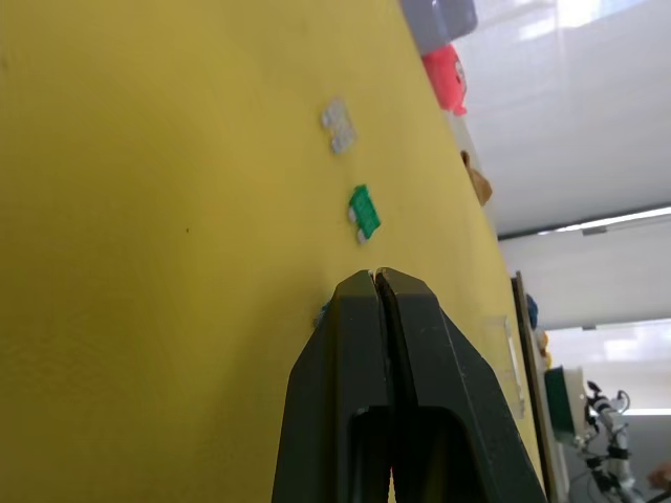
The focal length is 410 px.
<question>distance camera the surface at (x=163, y=418)</question>
<answer>approximately 70 millimetres</answer>
<question>distance camera the surface at (x=158, y=291)</question>
<answer>approximately 75 millimetres</answer>
<question>distance camera the surface at (x=233, y=78)</question>
<answer>approximately 112 millimetres</answer>
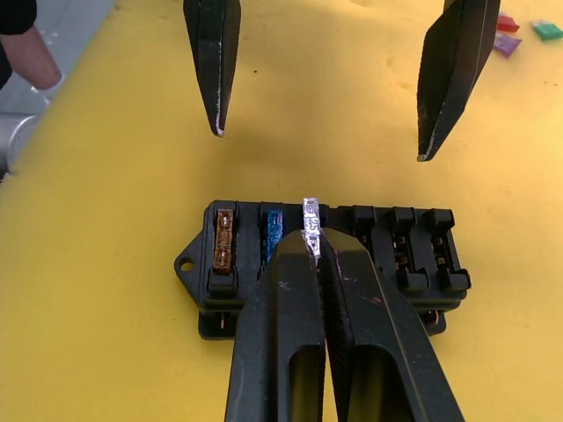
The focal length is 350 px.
<question>distance camera the pale grey fuse at (x=309, y=218)</question>
<answer>approximately 105 millimetres</answer>
<question>distance camera the surface at (x=550, y=196)</question>
<answer>approximately 174 millimetres</answer>
<question>distance camera the orange fuse at (x=223, y=248)</question>
<answer>approximately 114 millimetres</answer>
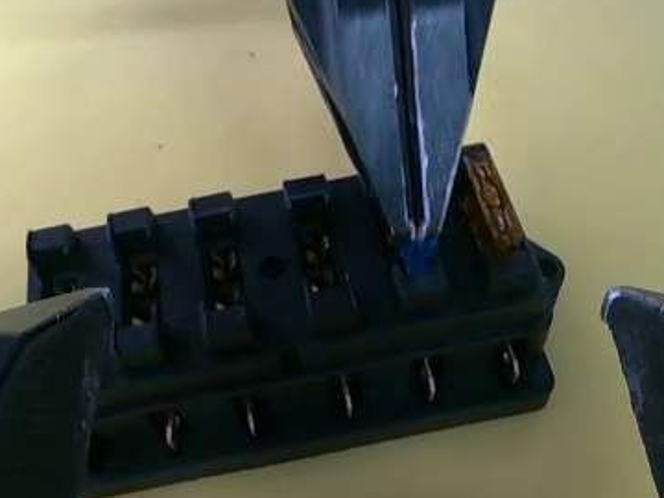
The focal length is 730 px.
<question>distance camera the tiny blue fuse at (x=414, y=253)</question>
<answer>approximately 114 millimetres</answer>
<question>distance camera the surface at (x=166, y=403)</question>
<answer>approximately 119 millimetres</answer>
<question>distance camera the orange fuse at (x=489, y=201)</question>
<answer>approximately 119 millimetres</answer>
